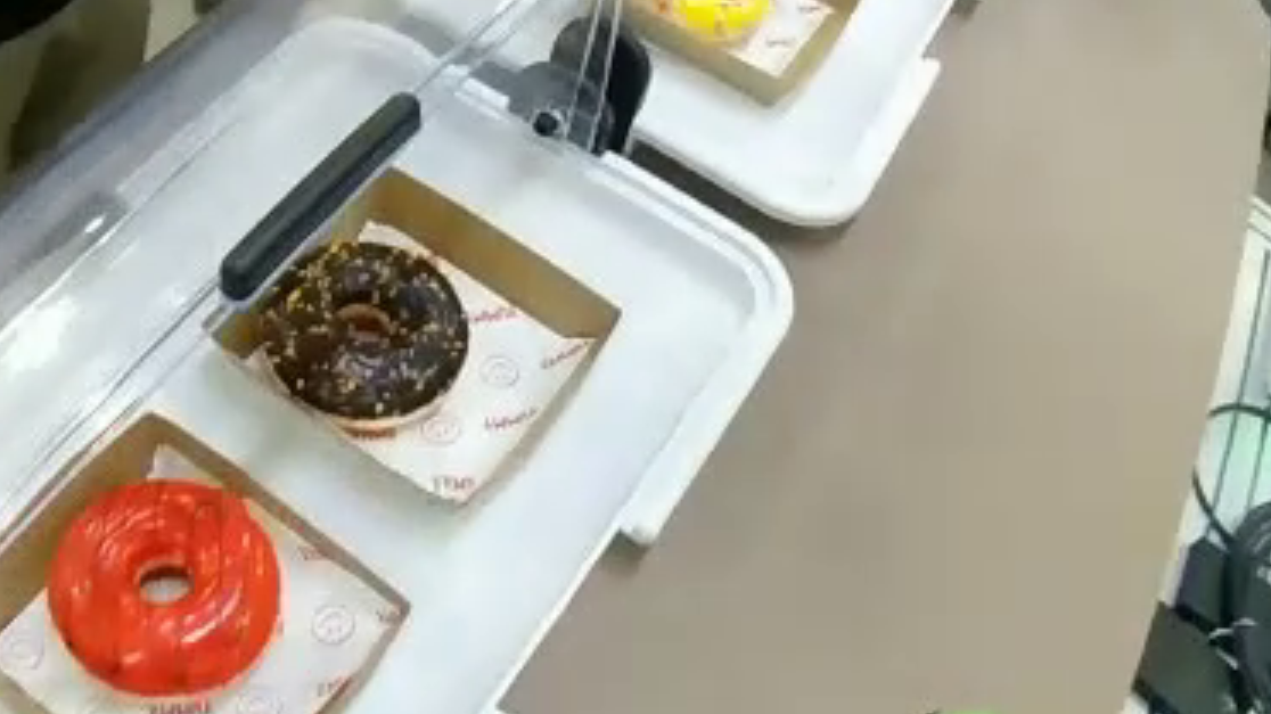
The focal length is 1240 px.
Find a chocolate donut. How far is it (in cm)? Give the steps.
Position in the image: (367, 326)
Edges: (268, 336), (466, 336)
Apparent size = 466 - 268 = 198 px
Actual size ~ 8.9 cm
Depth = focal length * actual size / apparent size = 1240 * 8.9 / 198 = 55.7 cm
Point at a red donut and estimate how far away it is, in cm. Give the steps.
Position in the image: (145, 643)
Edges: (49, 589), (278, 589)
Apparent size = 278 - 49 = 229 px
Actual size ~ 9.2 cm
Depth = focal length * actual size / apparent size = 1240 * 9.2 / 229 = 49.8 cm
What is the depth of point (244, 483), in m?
0.506
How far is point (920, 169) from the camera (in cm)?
68.9
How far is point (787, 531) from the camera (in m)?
0.561
